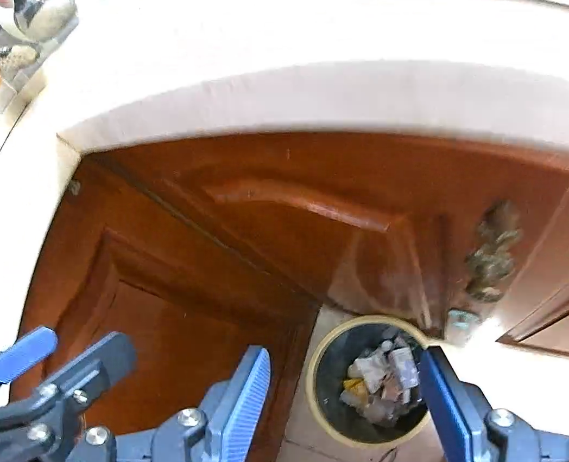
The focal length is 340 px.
The fancy metal handle near column 493, row 254 is how far from the camera in cm? -> Approx. 19.2 centimeters.
Tell me how far into the scene the spot at pixel column 162, row 248 sits, measured from the camera. (Unit: cm) -> Approx. 37.7 centimeters.
From this vantage point, how far off is the spot at pixel column 534, row 198 in cm? -> Approx. 12.2 centimeters.
Looking at this photo, is the spot at pixel column 335, row 297 farther from the camera than the spot at pixel column 222, row 243? (Y/N) -> Y.
